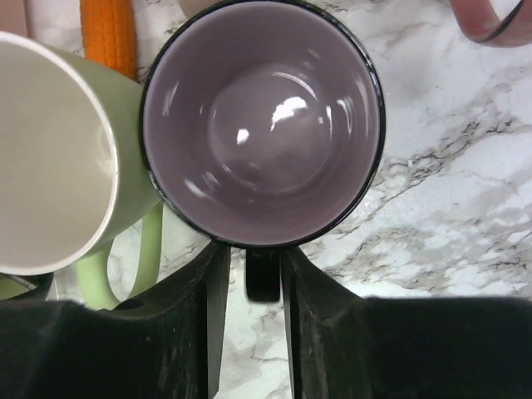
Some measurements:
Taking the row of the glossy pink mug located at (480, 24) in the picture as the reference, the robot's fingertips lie below it.
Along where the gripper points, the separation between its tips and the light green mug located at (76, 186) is 4 cm.
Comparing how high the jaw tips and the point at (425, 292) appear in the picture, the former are higher.
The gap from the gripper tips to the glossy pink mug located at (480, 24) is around 12 cm.
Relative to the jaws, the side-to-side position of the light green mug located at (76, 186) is 10 cm left.
